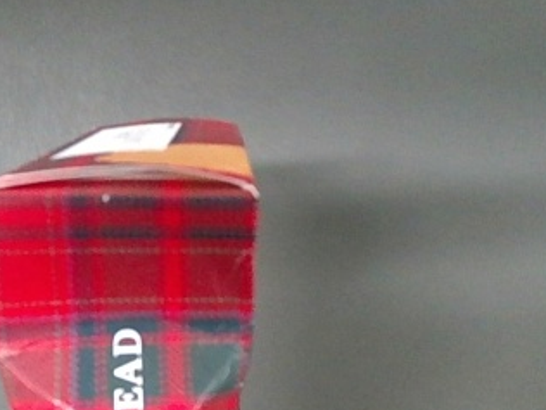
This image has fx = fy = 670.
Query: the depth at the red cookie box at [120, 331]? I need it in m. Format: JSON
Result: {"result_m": 0.100}
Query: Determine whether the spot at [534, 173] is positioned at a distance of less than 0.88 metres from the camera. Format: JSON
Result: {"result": true}
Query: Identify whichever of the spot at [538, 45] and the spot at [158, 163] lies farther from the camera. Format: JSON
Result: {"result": "spot at [538, 45]"}
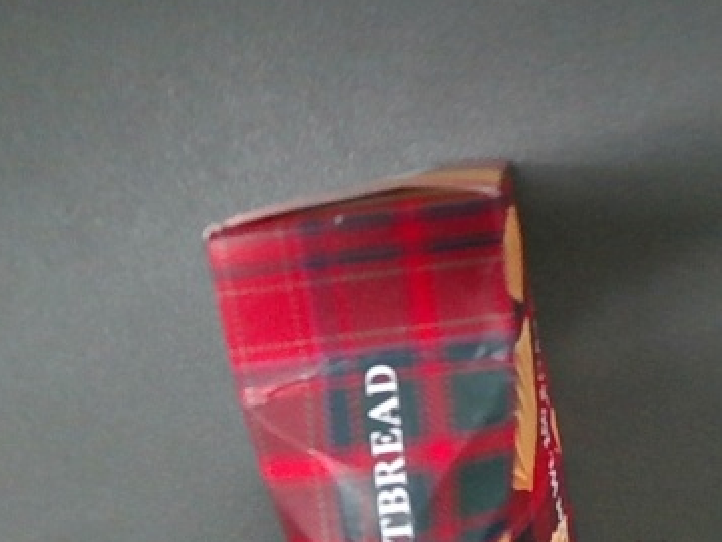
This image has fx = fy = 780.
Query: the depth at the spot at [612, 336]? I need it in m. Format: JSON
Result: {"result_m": 0.207}
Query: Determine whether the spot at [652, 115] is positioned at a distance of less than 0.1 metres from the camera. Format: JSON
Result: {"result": false}
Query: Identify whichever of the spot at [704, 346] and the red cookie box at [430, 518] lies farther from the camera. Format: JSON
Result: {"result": "spot at [704, 346]"}
